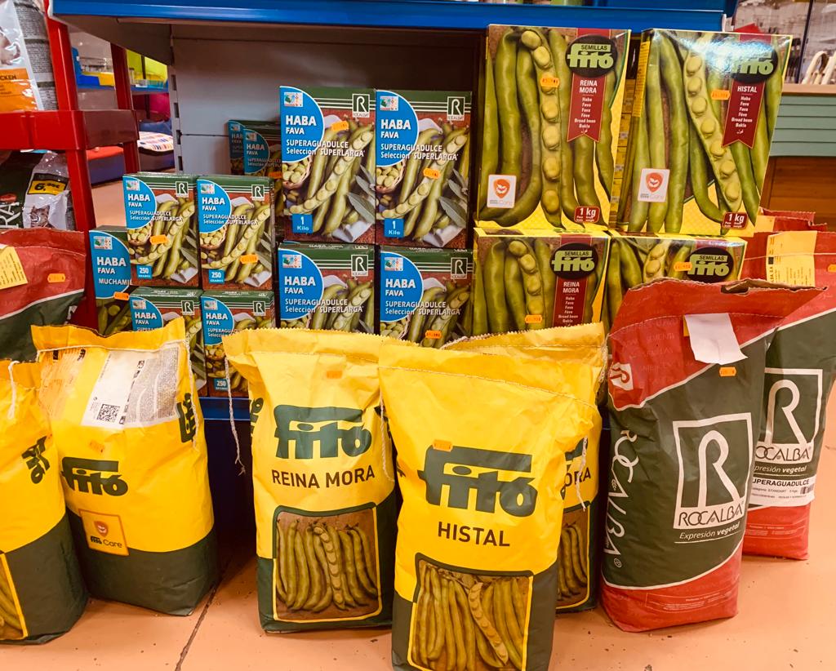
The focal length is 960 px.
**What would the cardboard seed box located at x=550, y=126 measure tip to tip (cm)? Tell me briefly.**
23.3 cm end to end.

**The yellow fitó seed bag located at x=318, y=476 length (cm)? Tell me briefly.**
About 34.3 cm, I think.

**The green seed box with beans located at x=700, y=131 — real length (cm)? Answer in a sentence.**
I'd put the green seed box with beans located at x=700, y=131 at 24.0 cm.

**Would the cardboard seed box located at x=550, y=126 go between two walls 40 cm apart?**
Yes

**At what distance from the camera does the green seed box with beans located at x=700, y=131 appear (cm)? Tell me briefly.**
About 110.9 cm from the camera.

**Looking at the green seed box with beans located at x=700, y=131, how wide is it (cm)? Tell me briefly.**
About 16.4 cm, judging by the image.

